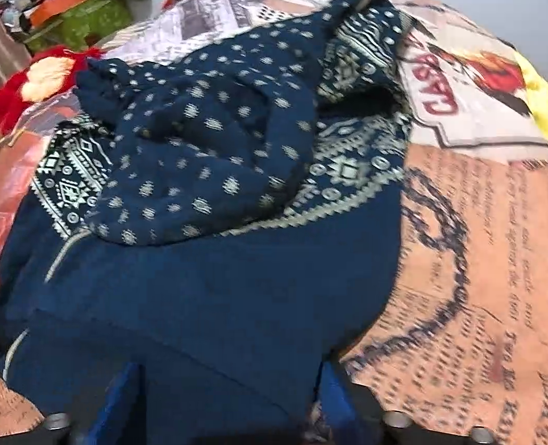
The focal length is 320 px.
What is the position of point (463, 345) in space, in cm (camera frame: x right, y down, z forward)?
(9.5, 5.4, 12.8)

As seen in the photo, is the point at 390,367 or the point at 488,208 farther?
the point at 488,208

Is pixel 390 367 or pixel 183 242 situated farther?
pixel 183 242

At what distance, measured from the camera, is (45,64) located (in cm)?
51.4

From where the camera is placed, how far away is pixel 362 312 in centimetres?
14.2

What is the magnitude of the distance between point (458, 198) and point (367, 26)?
207mm

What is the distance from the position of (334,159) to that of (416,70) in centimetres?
17.2

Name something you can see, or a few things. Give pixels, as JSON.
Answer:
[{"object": "printed bedcover", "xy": [508, 285]}]

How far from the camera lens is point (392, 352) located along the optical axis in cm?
13.1

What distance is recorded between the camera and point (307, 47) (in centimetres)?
29.7

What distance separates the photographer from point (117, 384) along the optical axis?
75mm

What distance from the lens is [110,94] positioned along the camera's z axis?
36.1 centimetres

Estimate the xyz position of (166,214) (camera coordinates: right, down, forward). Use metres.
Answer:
(-0.072, -0.007, 0.207)

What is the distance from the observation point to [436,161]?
0.240 meters

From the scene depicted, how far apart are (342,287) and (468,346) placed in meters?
0.073

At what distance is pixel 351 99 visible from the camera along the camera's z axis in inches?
11.42

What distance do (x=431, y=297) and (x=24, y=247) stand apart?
37.8 centimetres

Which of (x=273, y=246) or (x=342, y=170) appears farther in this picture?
(x=342, y=170)
